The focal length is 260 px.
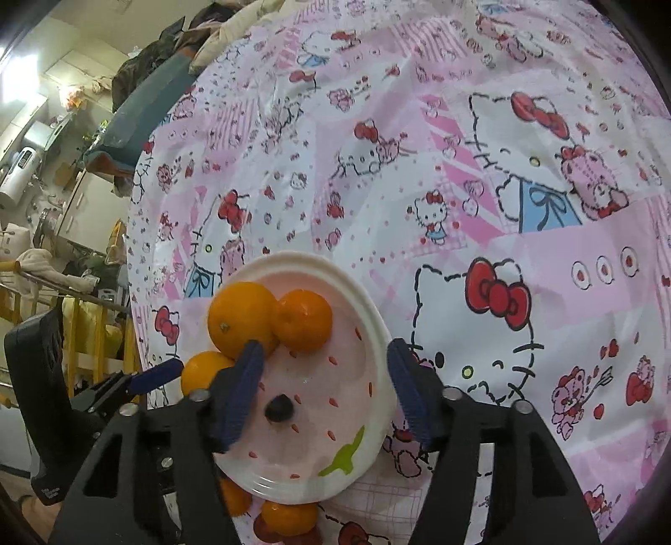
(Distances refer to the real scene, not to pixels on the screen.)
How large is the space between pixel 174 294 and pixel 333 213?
8.51 inches

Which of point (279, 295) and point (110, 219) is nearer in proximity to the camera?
point (279, 295)

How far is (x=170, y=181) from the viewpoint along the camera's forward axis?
356mm

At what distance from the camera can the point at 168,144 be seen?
1.118 feet

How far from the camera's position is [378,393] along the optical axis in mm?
140

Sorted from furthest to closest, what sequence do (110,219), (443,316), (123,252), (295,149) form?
1. (110,219)
2. (123,252)
3. (295,149)
4. (443,316)

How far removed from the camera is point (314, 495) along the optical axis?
0.13 metres

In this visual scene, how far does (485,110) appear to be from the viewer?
15.0cm

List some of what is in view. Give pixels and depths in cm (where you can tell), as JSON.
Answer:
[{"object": "water heater", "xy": [21, 175]}, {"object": "grape", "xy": [280, 408], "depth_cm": 17.7}, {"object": "yellow rack", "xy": [73, 342]}, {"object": "plate", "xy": [373, 318], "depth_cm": 15.2}]

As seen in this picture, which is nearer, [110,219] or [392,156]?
[392,156]

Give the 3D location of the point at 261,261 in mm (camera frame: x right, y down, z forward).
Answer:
(-53, -15, 210)

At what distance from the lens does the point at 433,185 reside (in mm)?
163

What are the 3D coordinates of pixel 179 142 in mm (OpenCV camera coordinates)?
(-251, -235, 347)

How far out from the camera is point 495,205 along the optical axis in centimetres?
13.5

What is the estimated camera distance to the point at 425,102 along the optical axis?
7.32 inches

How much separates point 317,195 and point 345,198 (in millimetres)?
26

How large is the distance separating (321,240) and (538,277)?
15.8cm

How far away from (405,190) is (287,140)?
14.5 centimetres
